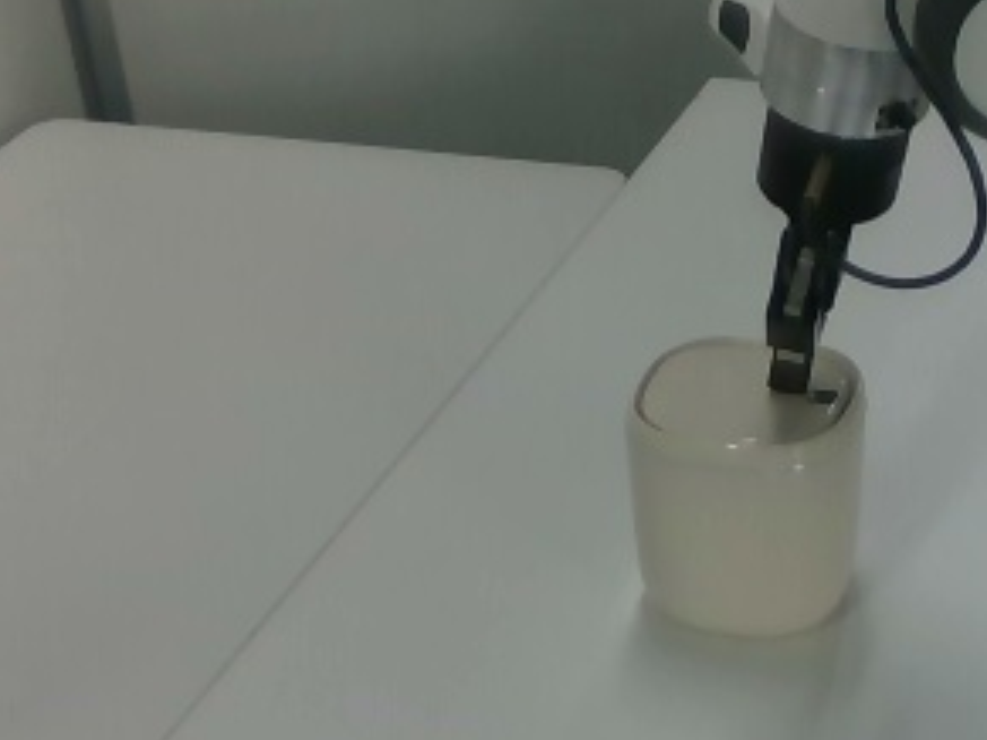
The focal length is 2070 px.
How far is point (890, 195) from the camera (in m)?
1.070
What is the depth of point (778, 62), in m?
1.021
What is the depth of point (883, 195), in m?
1.064
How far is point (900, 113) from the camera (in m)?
1.014
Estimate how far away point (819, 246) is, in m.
1.075
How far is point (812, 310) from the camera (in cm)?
107.5
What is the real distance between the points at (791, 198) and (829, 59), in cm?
8.6
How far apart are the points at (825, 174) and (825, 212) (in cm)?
2.2
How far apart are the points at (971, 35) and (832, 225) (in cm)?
19.3
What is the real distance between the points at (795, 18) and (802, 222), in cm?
11.0
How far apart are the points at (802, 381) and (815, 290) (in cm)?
7.7
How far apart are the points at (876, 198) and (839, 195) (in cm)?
2.2
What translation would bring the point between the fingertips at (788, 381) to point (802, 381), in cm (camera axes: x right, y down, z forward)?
0.7, 0.1, -1.1
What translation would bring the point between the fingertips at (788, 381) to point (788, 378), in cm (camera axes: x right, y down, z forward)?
-0.2, 0.0, -1.7
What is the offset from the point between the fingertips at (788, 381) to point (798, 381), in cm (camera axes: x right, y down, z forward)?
0.4, 0.2, -1.9
